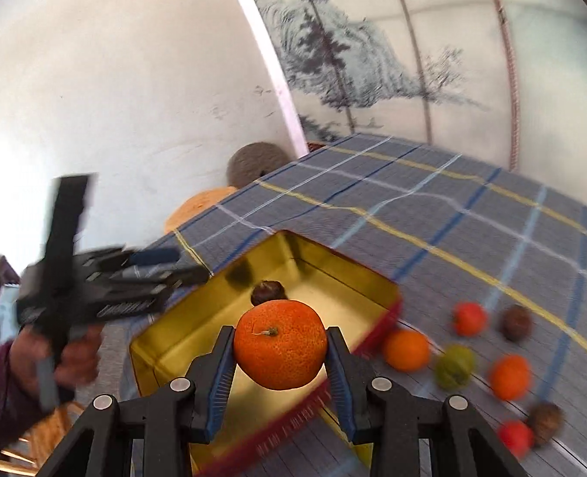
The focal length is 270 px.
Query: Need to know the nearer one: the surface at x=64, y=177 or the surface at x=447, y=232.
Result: surface at x=64, y=177
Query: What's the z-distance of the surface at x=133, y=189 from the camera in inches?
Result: 57.7
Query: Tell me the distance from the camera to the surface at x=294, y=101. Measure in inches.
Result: 65.9
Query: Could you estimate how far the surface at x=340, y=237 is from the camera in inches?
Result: 14.3
